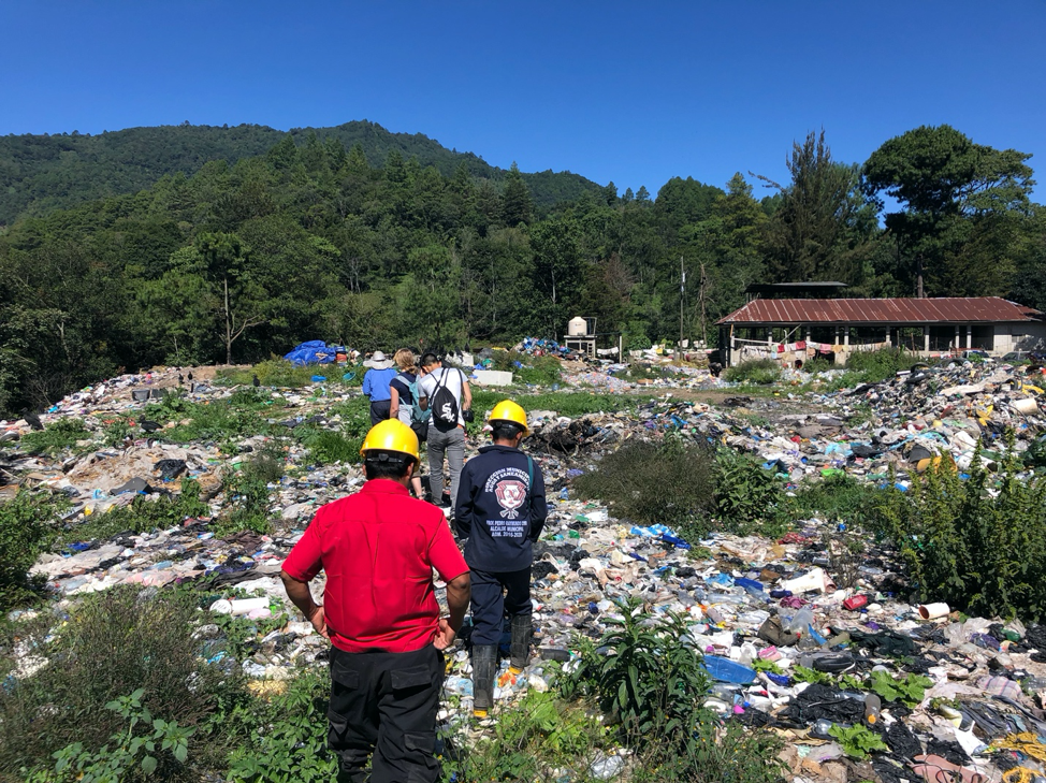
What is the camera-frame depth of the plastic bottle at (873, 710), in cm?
313.5
